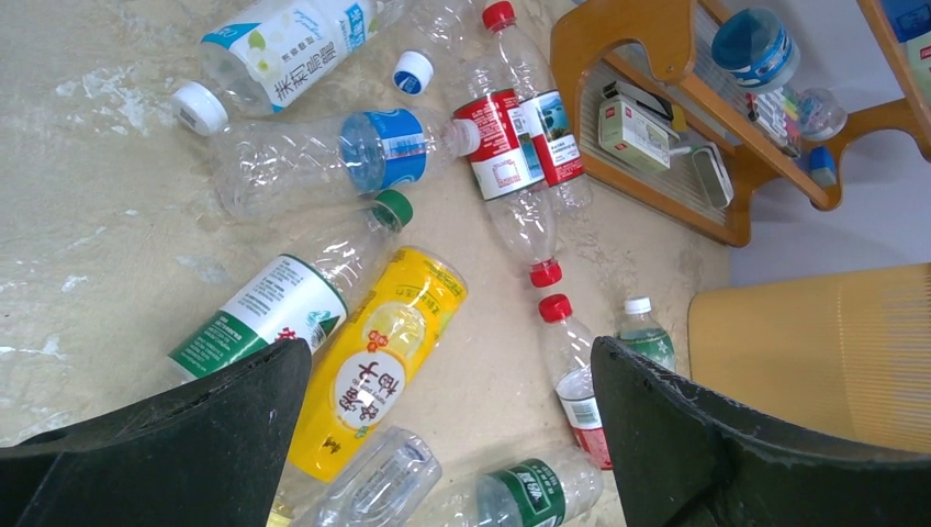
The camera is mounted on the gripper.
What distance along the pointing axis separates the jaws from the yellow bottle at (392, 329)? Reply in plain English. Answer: The along-axis distance from the fingertips to the yellow bottle at (392, 329) works out to 4.3 inches.
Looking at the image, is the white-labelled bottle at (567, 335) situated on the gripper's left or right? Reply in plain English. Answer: Relative to my fingers, the white-labelled bottle at (567, 335) is on my right.
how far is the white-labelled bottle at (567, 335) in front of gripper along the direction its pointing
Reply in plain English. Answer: The axial distance from the jaws to the white-labelled bottle at (567, 335) is 7.6 inches.
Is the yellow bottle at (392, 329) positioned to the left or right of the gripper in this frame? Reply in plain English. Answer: For alignment with the yellow bottle at (392, 329), the direction of travel is left.
